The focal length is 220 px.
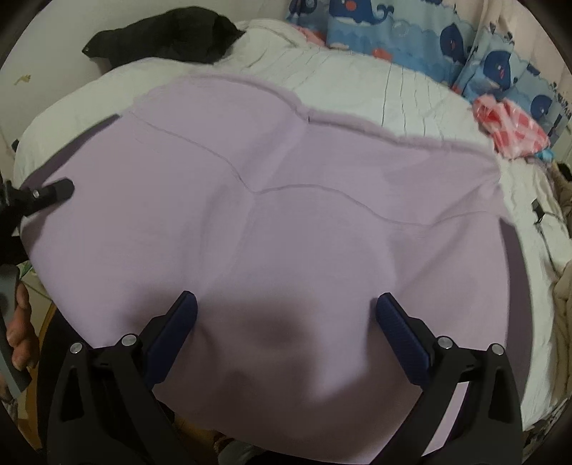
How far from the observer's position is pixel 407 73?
0.64m

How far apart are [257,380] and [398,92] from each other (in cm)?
82.0

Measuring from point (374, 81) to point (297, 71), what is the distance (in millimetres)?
268

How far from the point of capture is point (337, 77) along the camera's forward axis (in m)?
0.58

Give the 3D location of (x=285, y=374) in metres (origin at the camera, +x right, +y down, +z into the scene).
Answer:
(0.000, 0.086, 0.116)

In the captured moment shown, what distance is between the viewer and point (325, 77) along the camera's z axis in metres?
0.57

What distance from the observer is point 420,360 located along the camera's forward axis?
0.214ft

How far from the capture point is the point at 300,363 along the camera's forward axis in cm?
11.9

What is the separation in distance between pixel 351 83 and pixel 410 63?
0.53m

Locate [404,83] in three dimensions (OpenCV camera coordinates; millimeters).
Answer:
(447, -565, 599)

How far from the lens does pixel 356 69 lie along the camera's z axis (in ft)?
2.05

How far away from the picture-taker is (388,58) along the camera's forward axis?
2.328ft

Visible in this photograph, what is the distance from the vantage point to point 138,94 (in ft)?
1.04

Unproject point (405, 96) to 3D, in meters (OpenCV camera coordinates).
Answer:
(0.403, -0.462, 0.553)

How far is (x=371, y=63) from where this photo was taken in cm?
67.4

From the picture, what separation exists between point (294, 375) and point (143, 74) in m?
0.62
